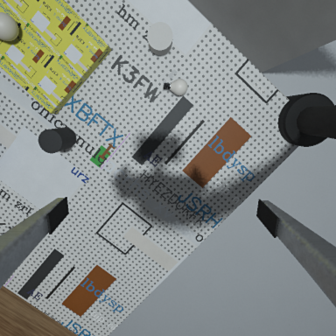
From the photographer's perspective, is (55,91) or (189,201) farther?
(189,201)

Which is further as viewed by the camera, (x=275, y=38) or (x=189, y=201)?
(x=275, y=38)

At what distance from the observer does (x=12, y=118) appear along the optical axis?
0.40 m

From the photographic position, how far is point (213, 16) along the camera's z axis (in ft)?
3.38

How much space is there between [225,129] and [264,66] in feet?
2.78

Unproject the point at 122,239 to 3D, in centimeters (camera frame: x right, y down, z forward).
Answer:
(-9.1, 14.4, 46.1)

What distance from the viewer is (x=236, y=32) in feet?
3.32

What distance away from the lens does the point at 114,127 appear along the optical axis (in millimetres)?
411

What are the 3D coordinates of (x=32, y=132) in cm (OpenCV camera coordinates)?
(-24.6, -6.5, 41.1)

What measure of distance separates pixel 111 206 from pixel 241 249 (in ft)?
3.89

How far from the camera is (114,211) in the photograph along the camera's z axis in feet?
1.47

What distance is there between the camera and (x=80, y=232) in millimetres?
457

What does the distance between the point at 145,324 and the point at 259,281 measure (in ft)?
2.60

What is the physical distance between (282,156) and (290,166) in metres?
0.99

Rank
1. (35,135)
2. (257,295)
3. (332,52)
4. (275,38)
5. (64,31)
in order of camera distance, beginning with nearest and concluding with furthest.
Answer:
(64,31)
(35,135)
(275,38)
(332,52)
(257,295)

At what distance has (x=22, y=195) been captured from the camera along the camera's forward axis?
0.44m

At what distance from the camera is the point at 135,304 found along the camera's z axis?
0.50 meters
